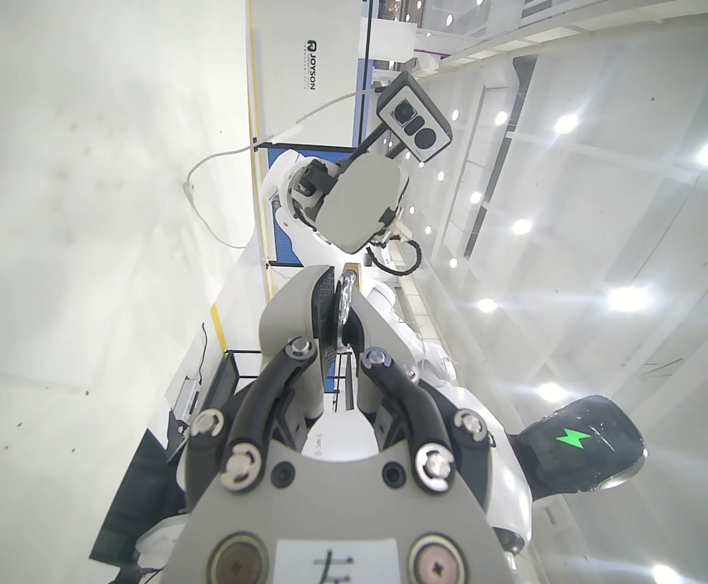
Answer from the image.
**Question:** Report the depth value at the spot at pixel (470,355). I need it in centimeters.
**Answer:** 752.7

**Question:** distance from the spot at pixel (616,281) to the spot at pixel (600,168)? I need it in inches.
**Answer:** 77.9

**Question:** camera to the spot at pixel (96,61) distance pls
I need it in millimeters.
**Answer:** 168

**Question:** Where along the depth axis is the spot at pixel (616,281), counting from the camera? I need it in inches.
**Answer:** 165.2

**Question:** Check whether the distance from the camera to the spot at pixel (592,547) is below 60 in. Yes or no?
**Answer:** no

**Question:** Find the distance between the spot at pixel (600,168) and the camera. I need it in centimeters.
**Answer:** 427.6

